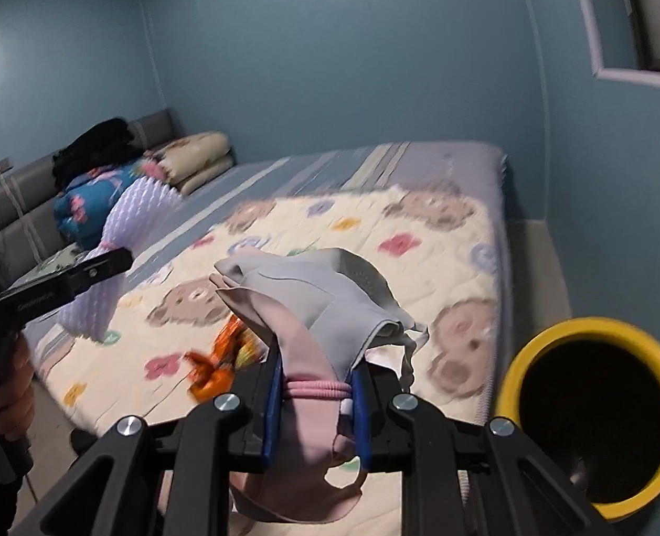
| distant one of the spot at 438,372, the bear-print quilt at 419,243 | The bear-print quilt at 419,243 |
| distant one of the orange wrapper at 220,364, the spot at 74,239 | The spot at 74,239 |
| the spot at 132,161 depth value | 1511 mm |
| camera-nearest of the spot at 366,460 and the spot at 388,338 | The spot at 366,460 |
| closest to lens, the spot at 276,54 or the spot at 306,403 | The spot at 306,403 |
